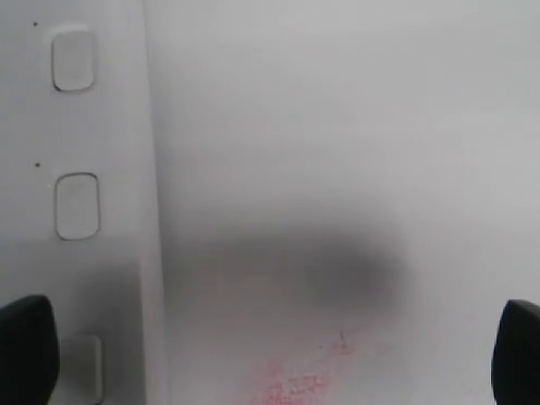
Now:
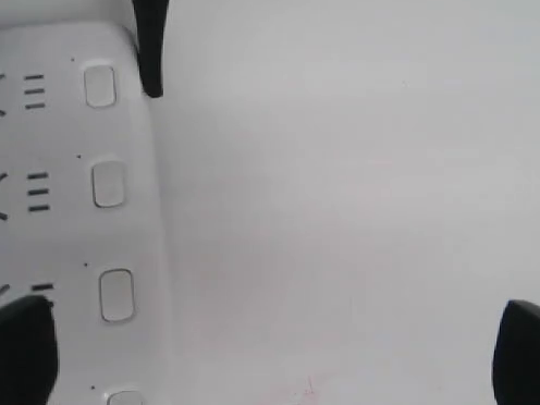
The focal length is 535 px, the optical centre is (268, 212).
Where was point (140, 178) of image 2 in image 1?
[117, 54]
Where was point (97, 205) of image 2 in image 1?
[56, 88]
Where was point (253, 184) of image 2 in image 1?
[273, 74]
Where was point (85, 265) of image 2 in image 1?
[39, 166]
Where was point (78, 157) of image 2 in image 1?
[35, 24]
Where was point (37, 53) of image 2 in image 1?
out of view
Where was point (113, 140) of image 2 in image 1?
[81, 3]
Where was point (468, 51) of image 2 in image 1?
out of view
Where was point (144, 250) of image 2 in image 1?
[117, 150]
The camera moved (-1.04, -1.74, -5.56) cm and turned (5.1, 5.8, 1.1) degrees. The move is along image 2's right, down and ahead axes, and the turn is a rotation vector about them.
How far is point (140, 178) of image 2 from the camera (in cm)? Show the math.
In image 1: (117, 54)
Lens distortion: small
With the camera's turn undone = (117, 54) rotated by (-5.1, -5.8, -1.1) degrees = (58, 104)
Shift in x = 58 - 140 = -82 px
Pixels from centre = 58 - 268 = -210 px
Depth = (focal length * move right - pixels from centre * move ahead) / shift = (535 * (-1.04) - (-210) * (-5.56)) / (-82) = (-556.4 - 1167.6) / (-82) = -1724 / (-82) = 21.0 cm
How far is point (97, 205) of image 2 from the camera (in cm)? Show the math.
In image 1: (56, 88)
Lens distortion: small
With the camera's turn undone = (56, 88) rotated by (-5.1, -5.8, -1.1) degrees = (-7, 137)
Shift in x = -7 - 97 = -104 px
Pixels from centre = -7 - 268 = -275 px
Depth = (focal length * move right - pixels from centre * move ahead) / shift = (535 * (-1.04) - (-275) * (-5.56)) / (-104) = (-556.4 - 1529) / (-104) = -2085.4 / (-104) = 20.1 cm
